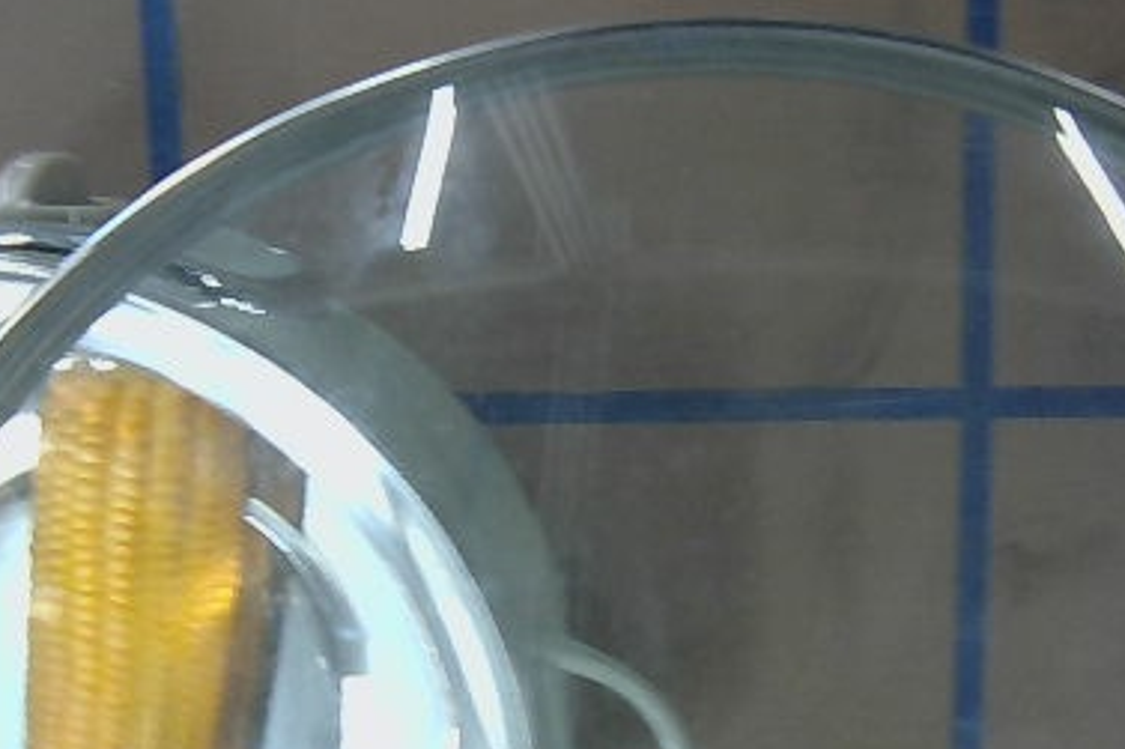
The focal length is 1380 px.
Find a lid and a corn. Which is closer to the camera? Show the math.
Lid: pixel (1013, 505), depth ~ 43.9 cm
Corn: pixel (138, 565), depth ~ 27.5 cm
Comparison: 27.5 < 43.9
Closer to the camera: corn
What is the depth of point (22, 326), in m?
0.172
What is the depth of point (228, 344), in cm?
24.5
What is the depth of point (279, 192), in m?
0.202
